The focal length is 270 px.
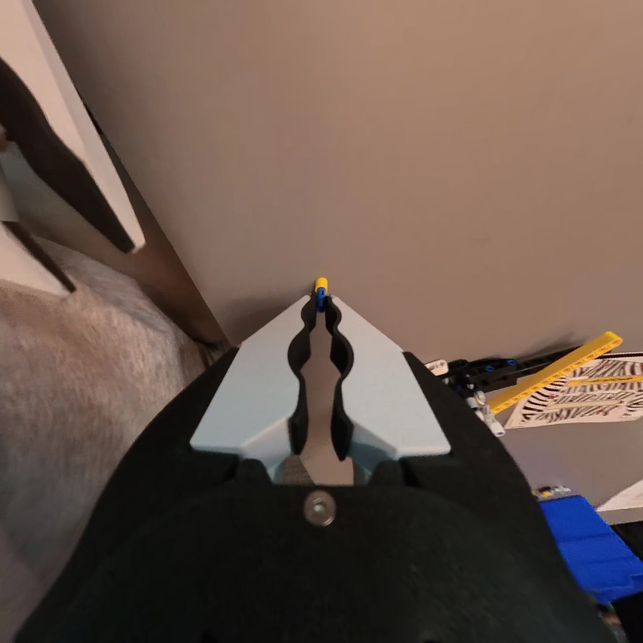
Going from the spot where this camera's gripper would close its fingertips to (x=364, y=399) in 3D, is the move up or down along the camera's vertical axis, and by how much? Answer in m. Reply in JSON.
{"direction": "down", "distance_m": 0.036}

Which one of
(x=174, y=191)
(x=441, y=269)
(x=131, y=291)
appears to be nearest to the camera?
(x=174, y=191)

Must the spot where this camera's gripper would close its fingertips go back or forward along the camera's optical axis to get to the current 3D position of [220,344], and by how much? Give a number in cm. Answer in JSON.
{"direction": "forward", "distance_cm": 13.1}

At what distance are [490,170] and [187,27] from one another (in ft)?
0.464

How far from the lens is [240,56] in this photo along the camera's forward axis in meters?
0.104

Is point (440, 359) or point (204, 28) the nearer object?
point (204, 28)

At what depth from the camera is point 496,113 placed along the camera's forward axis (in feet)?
0.395

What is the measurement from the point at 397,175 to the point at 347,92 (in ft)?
0.134

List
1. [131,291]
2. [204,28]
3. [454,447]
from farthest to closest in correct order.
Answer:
[131,291] → [204,28] → [454,447]

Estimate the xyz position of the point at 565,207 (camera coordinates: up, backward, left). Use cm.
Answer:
(6.2, -14.7, -13.4)

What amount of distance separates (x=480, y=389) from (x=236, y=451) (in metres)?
0.215

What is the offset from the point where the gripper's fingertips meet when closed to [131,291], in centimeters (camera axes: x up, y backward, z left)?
(0.8, -4.3, 13.8)

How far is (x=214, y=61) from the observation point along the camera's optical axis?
105mm

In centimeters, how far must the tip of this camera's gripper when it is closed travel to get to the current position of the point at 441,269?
7.8

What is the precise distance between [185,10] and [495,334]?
0.240 metres

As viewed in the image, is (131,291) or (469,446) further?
(131,291)

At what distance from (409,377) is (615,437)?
406 millimetres

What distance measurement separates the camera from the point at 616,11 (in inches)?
4.04

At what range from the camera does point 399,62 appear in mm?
108

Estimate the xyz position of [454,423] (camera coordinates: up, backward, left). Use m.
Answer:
(-0.026, -0.070, -0.035)

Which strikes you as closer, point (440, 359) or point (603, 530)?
point (440, 359)

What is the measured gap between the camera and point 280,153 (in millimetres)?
125

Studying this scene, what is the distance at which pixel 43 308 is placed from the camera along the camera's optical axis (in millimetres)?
148

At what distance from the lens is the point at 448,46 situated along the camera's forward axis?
10.6cm

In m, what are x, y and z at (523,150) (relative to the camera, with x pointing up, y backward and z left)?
(0.082, -0.130, -0.097)

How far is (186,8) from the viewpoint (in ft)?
0.315

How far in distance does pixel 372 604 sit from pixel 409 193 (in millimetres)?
151
